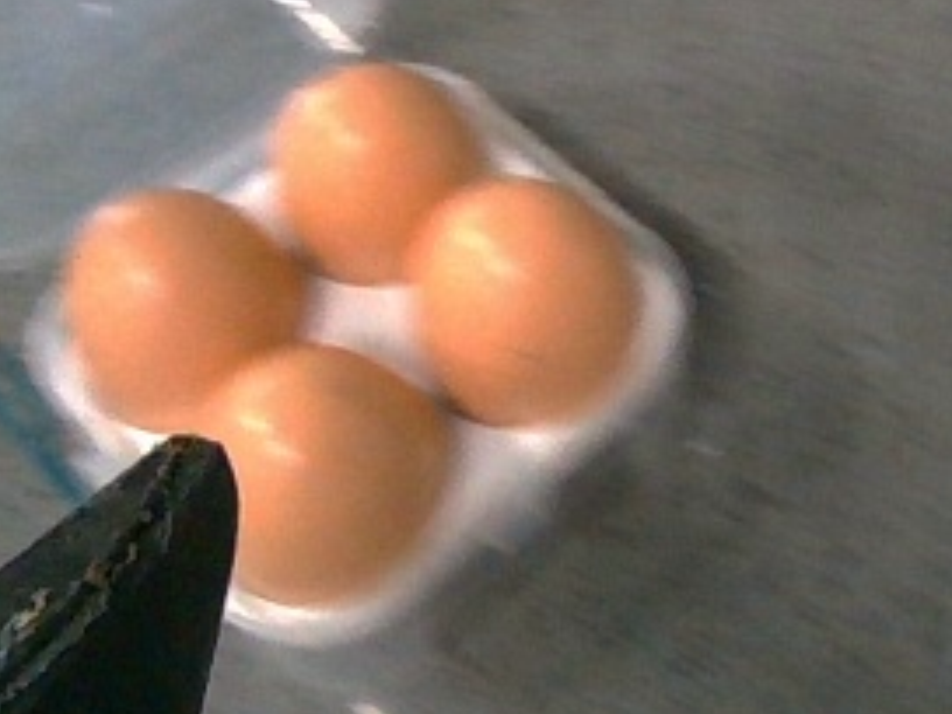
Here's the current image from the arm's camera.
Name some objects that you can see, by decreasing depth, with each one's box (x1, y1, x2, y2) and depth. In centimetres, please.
- orange ball: [273, 63, 486, 284], 25.8 cm
- orange ball: [63, 189, 308, 430], 24.1 cm
- orange ball: [410, 178, 640, 427], 23.4 cm
- orange ball: [200, 346, 455, 606], 22.0 cm

